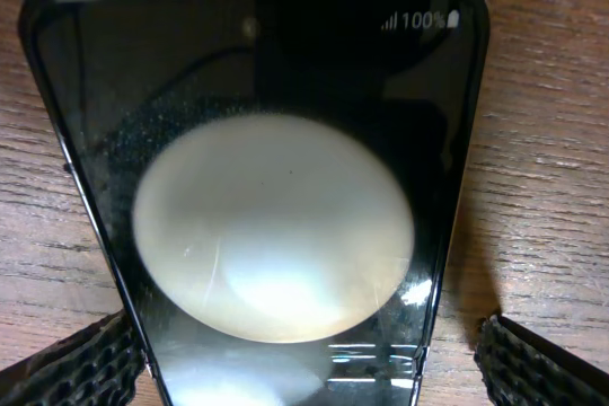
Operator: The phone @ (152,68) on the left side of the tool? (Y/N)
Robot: Y
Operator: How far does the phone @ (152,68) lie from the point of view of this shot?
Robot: Estimated at 0.062 m.
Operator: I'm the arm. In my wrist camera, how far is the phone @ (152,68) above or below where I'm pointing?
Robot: 0.066 m up in the wrist view.
